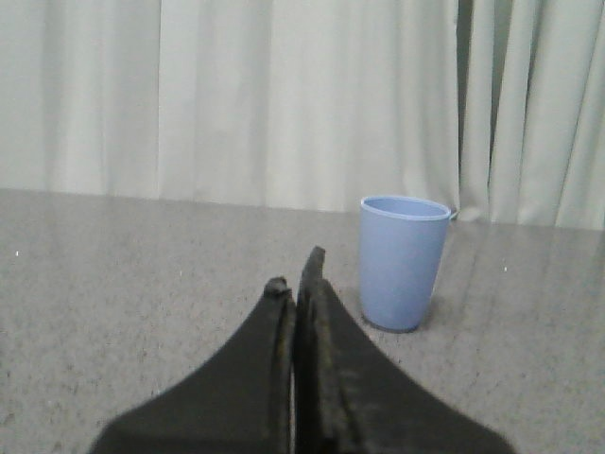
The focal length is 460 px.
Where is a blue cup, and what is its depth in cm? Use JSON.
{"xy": [404, 229], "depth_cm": 37.8}
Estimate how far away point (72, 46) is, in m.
0.735
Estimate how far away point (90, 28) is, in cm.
72.8
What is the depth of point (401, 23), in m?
0.739
